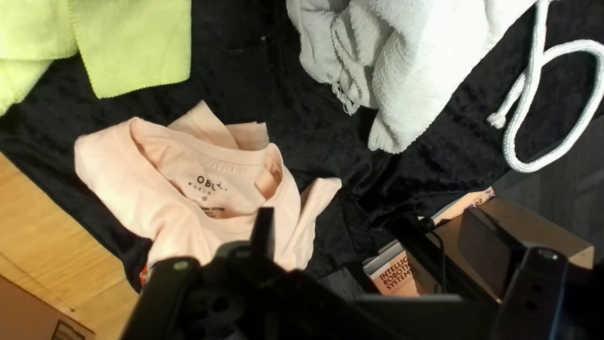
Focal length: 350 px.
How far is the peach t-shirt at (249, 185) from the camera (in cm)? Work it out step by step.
Real size ~ 25.9 cm
Opposite edges: (84, 183), (340, 187)
Size in the image = sqrt((340 - 84)**2 + (187 - 183)**2) = 256 px
Distance = focal length * real size / size in the image = 350 * 25.9 / 256 = 35.4 cm
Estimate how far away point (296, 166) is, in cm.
39.8
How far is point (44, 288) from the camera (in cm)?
37.3
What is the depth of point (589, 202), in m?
2.163
